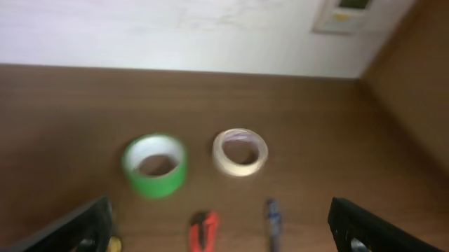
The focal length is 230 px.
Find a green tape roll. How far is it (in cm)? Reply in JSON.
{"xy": [155, 186], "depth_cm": 32.9}
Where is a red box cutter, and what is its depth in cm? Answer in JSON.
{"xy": [205, 220], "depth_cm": 33.0}
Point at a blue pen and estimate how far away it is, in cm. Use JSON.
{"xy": [273, 214], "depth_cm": 35.7}
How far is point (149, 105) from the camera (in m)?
0.490
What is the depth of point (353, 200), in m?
0.397
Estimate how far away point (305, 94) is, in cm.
59.8
